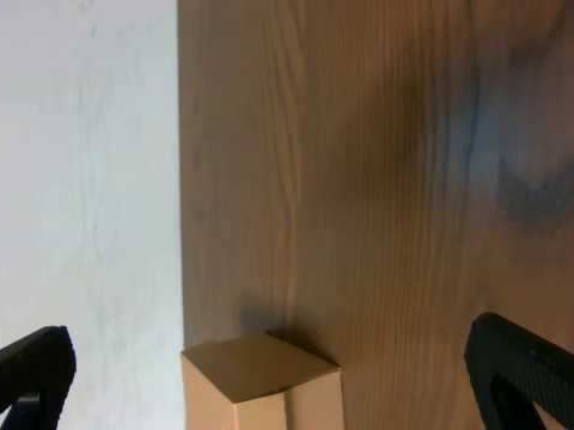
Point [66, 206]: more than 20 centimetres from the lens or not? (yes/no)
Yes
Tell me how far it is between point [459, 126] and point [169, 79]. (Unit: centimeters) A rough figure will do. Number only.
52
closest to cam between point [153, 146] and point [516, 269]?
point [516, 269]
